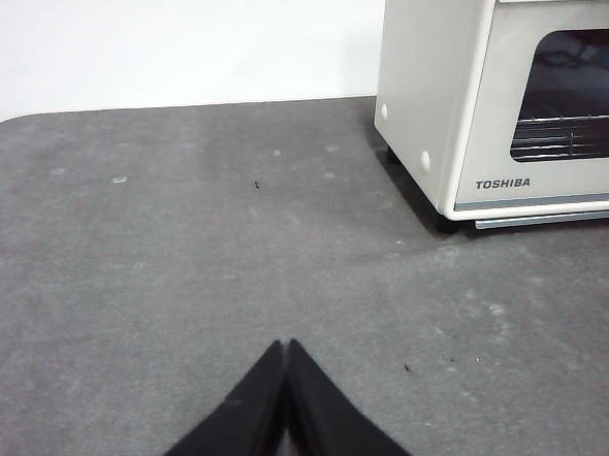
- Say the move that gets the fingers lined up with the cream TOSHIBA oven.
a. 14 cm right, 4 cm up
b. 14 cm right, 4 cm down
c. 14 cm left, 4 cm up
d. 14 cm left, 4 cm down
- a
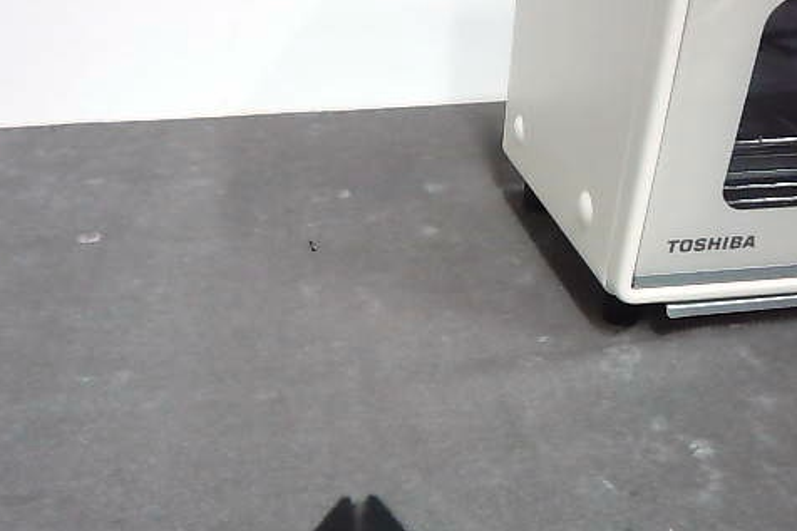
- Say the move that gets the fingers lined up with the cream TOSHIBA oven.
a. 14 cm left, 4 cm down
b. 14 cm left, 4 cm up
c. 14 cm right, 4 cm down
d. 14 cm right, 4 cm up
- d
